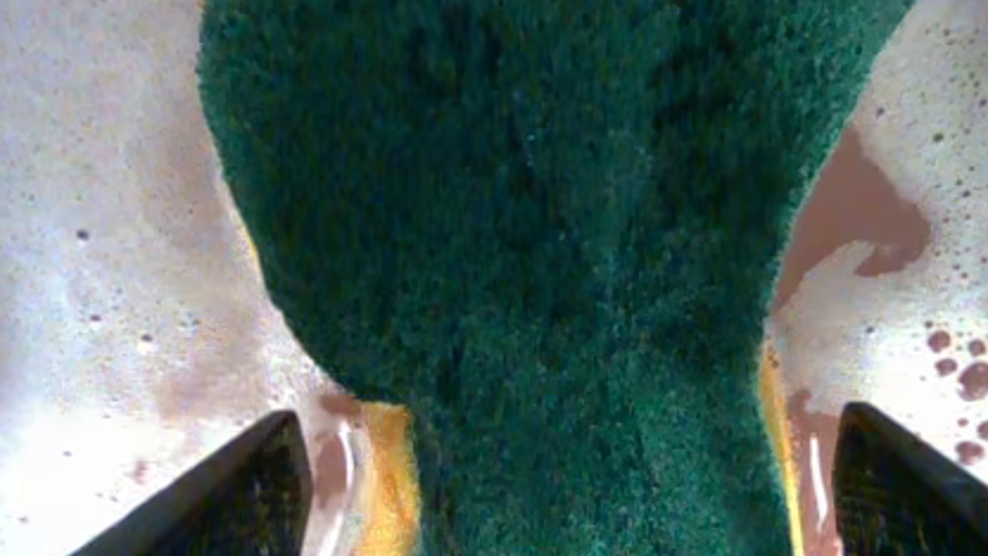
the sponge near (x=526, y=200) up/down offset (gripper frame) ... 3.1 cm up
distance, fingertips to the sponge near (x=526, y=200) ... 3.2 cm
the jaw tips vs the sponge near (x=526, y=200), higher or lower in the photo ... lower
